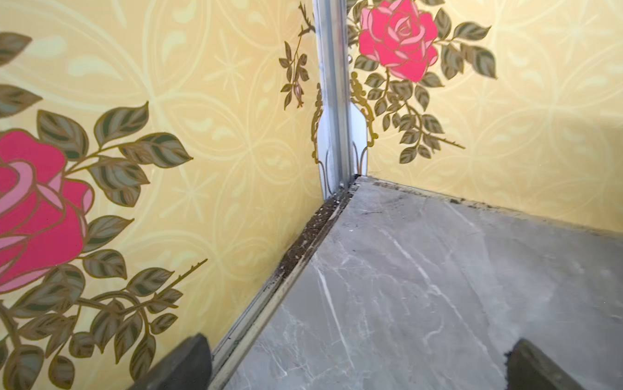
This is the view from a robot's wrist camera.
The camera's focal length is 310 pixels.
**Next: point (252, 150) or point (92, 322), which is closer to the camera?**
Point (92, 322)

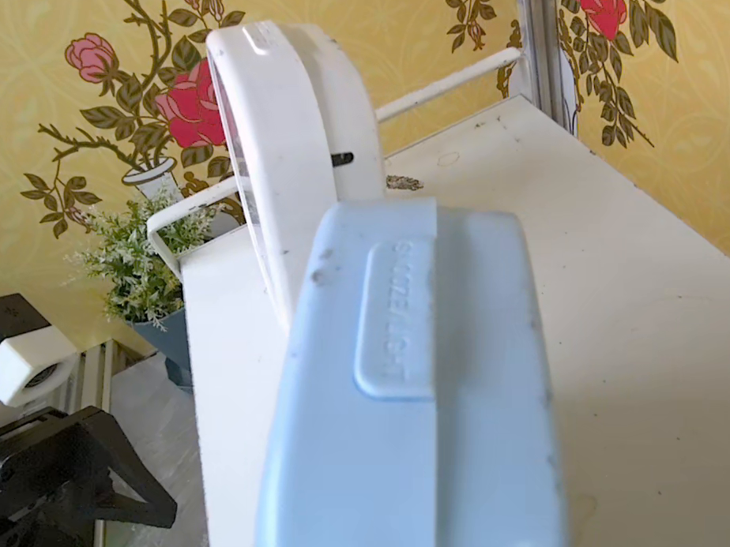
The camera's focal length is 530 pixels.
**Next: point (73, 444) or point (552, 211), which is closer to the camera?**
Point (552, 211)

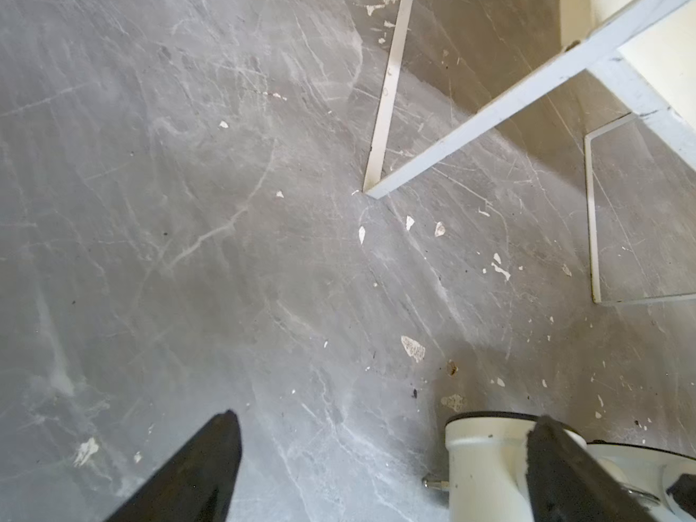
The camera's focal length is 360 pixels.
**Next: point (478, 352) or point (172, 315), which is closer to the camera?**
Point (172, 315)

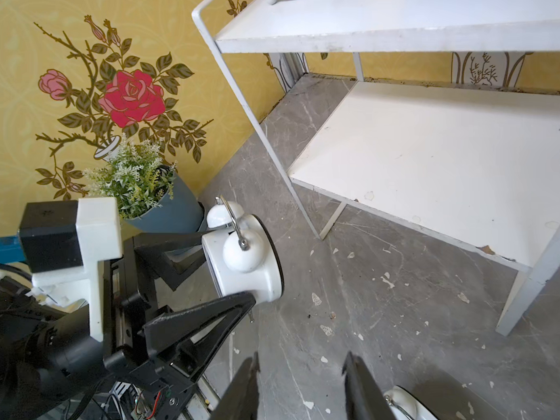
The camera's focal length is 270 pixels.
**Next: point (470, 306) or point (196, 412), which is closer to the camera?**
Point (470, 306)

